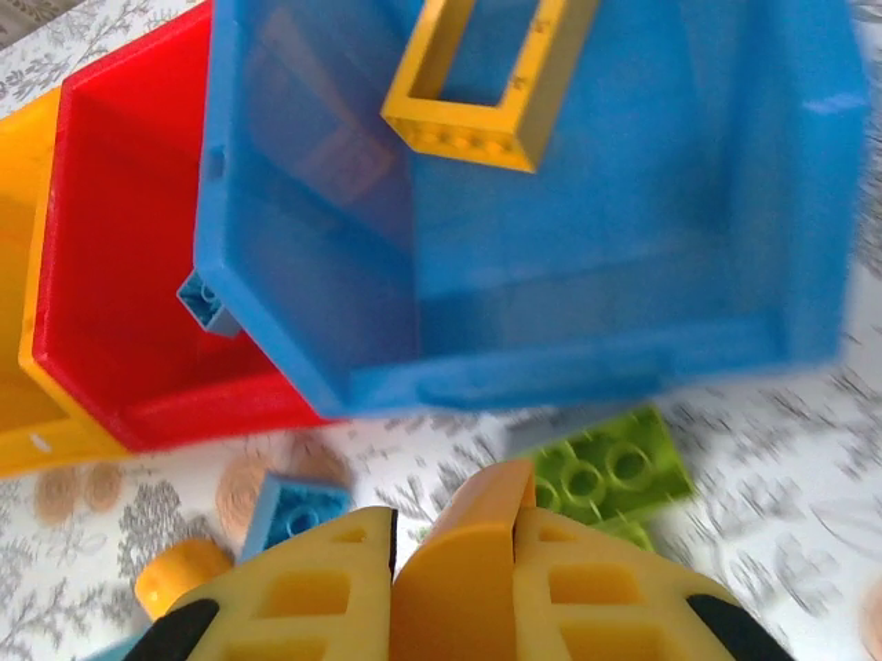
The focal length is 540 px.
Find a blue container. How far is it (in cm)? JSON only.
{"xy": [669, 254], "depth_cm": 20.1}
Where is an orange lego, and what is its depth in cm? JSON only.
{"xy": [451, 588], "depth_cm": 6.8}
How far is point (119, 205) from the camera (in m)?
0.263
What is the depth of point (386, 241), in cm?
22.2
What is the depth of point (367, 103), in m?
0.227
